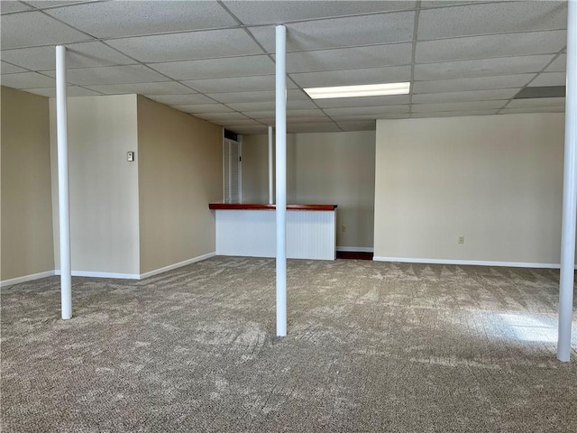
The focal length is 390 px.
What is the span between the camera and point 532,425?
6.10 feet

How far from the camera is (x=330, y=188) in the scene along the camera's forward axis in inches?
323

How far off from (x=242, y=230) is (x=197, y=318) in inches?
143

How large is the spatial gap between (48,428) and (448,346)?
251 cm

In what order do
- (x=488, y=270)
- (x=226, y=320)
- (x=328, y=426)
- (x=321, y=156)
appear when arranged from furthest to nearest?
(x=321, y=156) → (x=488, y=270) → (x=226, y=320) → (x=328, y=426)

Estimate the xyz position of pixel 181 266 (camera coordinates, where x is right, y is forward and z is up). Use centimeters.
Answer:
(-162, 591, -76)

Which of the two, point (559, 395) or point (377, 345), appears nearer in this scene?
point (559, 395)

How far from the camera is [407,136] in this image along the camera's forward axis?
249 inches

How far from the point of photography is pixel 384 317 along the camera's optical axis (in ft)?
11.5

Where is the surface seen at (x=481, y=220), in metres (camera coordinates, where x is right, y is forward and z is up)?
(3.05, 6.15, -0.06)

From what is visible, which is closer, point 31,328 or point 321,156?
point 31,328

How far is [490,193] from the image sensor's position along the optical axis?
241 inches

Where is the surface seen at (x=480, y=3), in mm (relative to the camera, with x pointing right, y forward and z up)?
(1229, 2498, 1367)

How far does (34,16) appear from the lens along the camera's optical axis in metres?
2.71

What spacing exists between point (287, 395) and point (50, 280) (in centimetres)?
413

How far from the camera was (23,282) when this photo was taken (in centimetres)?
478

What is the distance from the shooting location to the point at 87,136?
16.8 ft

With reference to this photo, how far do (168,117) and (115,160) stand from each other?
1.01 m

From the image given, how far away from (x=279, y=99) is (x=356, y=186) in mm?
5303

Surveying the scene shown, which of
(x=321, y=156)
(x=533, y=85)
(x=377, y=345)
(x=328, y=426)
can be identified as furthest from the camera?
(x=321, y=156)

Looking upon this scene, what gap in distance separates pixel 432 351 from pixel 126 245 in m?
3.91

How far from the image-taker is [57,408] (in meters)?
2.01
